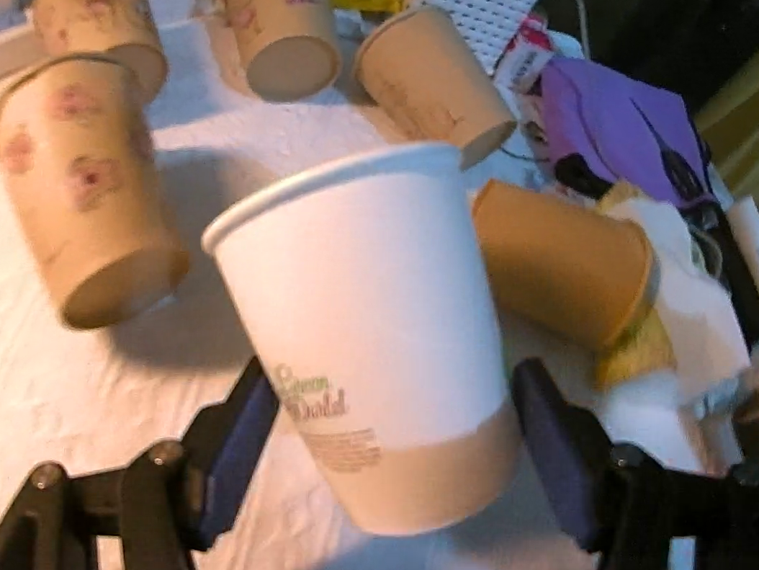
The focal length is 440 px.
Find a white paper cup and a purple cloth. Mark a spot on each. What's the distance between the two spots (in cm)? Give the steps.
White paper cup: pixel (353, 269), depth ≈ 8.8 cm
Purple cloth: pixel (594, 107), depth ≈ 33.1 cm
Difference across the image ≈ 22.0 cm
Depth difference = 33.1 - 8.8 = 24.3 cm
Total distance = sqrt(difference across the image^2 + depth difference^2) = sqrt(22.0^2 + 24.3^2) = 32.8 cm
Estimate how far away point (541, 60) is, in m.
0.330
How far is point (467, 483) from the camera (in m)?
0.092
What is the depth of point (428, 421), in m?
0.090
